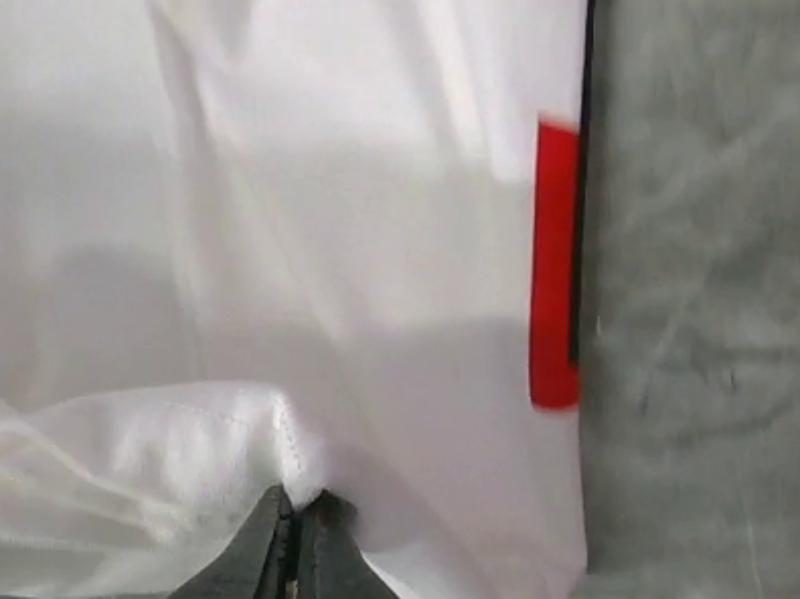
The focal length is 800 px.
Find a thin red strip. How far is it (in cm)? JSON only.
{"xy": [553, 377], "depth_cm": 19.3}
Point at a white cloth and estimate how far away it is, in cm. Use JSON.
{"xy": [217, 158], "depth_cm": 22.7}
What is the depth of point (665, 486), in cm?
20.5
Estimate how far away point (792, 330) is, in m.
0.177
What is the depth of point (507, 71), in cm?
17.6
